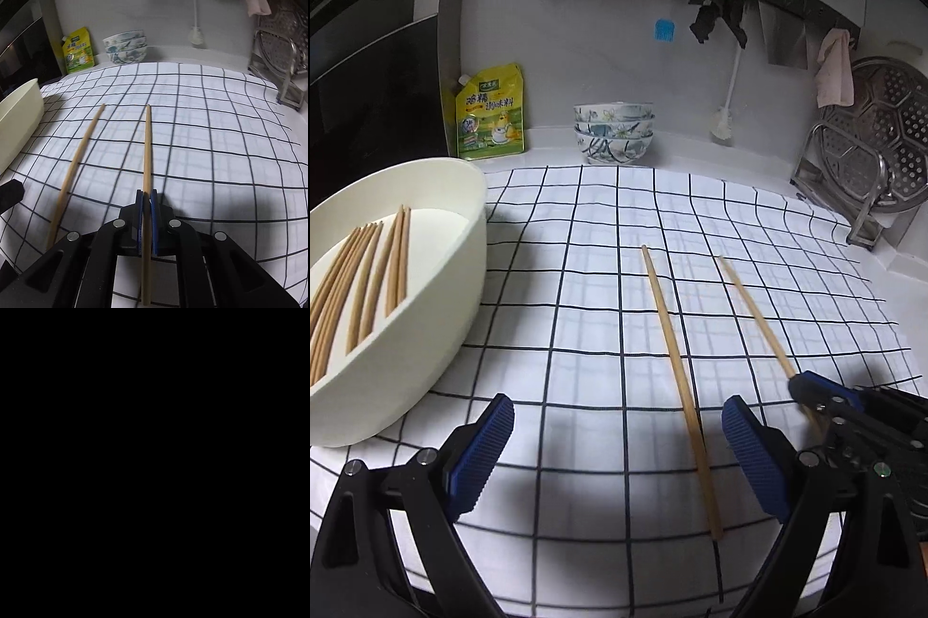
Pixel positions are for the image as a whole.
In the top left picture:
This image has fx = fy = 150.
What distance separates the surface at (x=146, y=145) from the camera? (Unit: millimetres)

166 millimetres.

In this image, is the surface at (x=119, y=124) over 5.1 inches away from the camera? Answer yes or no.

Yes.

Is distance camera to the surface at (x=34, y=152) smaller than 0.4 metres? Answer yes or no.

Yes.

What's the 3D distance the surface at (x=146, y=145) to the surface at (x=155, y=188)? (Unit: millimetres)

53 millimetres.

